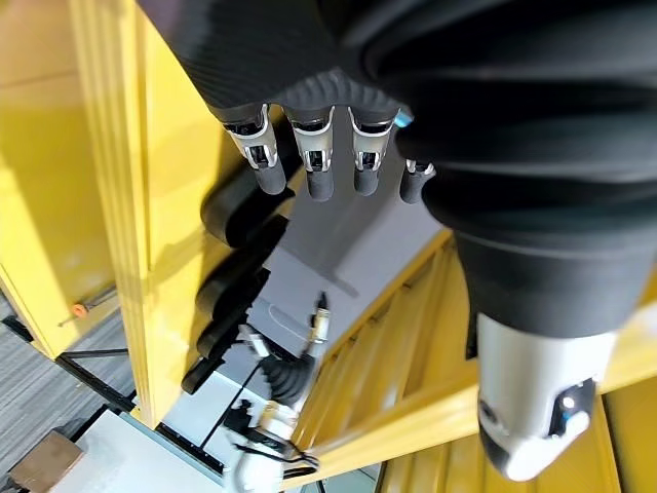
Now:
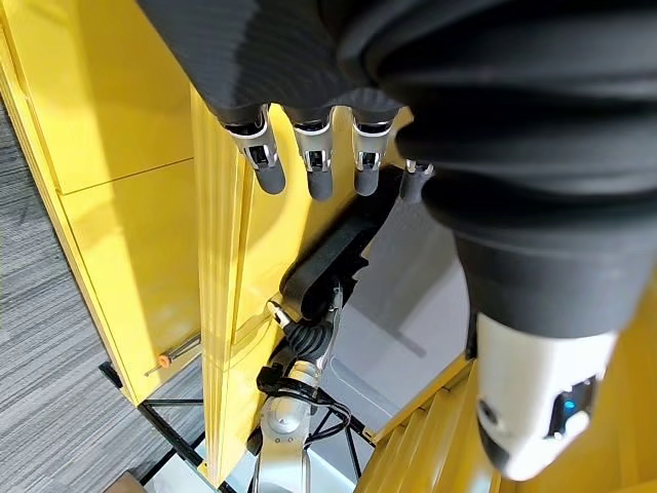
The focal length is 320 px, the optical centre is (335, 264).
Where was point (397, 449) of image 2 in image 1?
[329, 378]
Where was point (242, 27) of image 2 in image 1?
on the gripper
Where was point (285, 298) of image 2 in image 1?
[207, 226]
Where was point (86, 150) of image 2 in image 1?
out of view
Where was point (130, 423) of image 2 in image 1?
[50, 381]
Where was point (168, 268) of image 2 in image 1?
[72, 206]
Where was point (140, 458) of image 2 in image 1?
[66, 416]
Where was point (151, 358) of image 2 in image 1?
[64, 308]
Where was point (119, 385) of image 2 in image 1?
[29, 339]
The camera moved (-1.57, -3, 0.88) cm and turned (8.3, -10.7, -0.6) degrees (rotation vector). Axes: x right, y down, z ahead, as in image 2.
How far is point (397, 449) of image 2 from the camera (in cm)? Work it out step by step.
In image 1: (329, 378)
Lens distortion: small
Without the rotation = (329, 378) rotated by (-8.3, 10.7, 0.6) degrees = (389, 436)
Shift in y = 436 - 449 = -13 px
Pixels from centre = 436 - 264 = 172 px
Depth = (focal length · move down - pixels from centre · move ahead) / shift = (320 · (-3) - 172 · 0.88) / (-13) = (-960 - 151.36) / (-13) = -1111.36 / (-13) = 85.5 cm
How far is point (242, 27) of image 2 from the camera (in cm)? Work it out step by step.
In image 1: it moves with the camera, so can't triangulate
Depth by eye ≈ 6.4 cm
